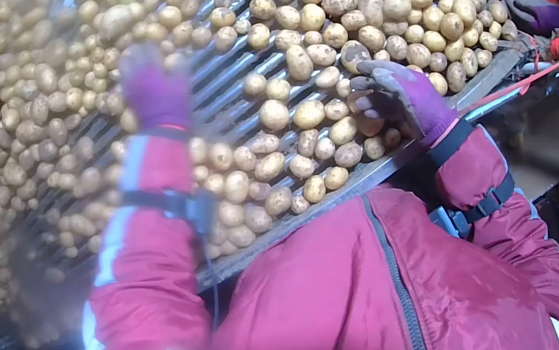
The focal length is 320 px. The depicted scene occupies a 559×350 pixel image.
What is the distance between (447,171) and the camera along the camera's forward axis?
348 mm

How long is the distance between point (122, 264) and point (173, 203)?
0.106 metres

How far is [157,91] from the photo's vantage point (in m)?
0.411

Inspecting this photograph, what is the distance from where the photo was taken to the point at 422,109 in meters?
0.354

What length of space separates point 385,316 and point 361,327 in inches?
0.69

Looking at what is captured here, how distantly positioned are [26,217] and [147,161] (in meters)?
0.530

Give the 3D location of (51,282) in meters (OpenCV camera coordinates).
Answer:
(-0.578, 0.300, 0.631)

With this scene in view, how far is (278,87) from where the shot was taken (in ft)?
1.618

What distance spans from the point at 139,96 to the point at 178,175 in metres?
0.148

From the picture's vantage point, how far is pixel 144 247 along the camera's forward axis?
0.322 m

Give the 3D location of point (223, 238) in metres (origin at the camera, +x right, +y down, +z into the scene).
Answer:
(-0.100, 0.117, 0.562)

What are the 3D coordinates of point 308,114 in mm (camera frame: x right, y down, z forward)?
(47, -94, 489)

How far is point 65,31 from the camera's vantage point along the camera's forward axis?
48.9 centimetres

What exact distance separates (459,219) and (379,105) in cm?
25.0

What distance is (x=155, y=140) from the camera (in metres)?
0.370

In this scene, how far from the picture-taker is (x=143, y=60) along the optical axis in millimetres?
417

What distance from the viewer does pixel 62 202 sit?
0.588 m
